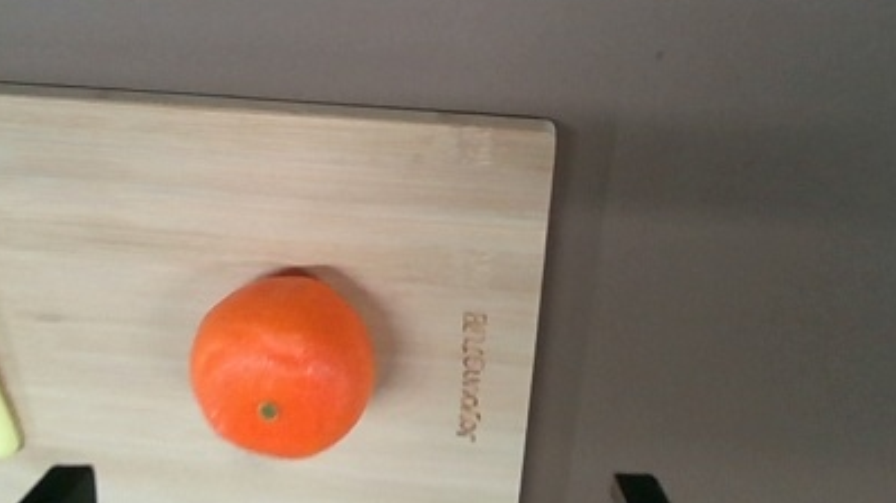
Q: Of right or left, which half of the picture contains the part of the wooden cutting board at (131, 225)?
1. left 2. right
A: 1
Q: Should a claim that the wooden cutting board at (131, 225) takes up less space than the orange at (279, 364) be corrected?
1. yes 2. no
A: 1
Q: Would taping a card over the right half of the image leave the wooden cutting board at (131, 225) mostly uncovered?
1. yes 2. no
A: 1
